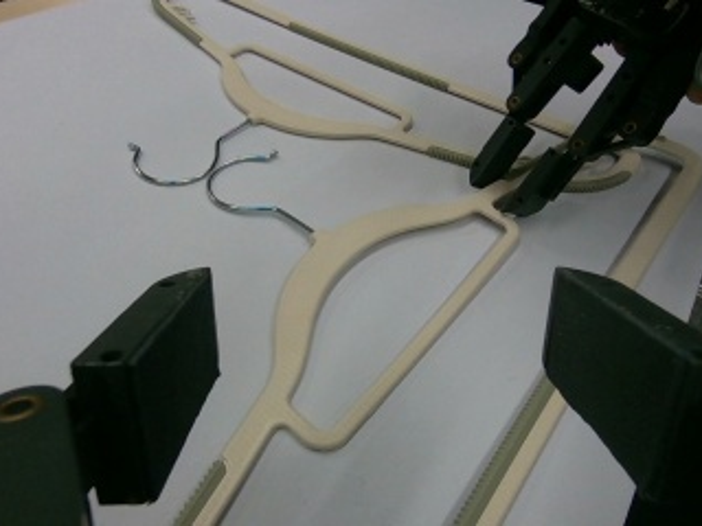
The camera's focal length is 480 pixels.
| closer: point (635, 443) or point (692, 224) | point (635, 443) |
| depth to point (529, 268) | 24.0 cm |
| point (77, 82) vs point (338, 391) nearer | point (338, 391) |
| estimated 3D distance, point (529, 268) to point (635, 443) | 17.5 cm |
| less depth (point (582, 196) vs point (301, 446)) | point (301, 446) |
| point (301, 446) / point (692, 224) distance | 25.1 cm |
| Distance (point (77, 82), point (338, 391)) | 27.9 cm |
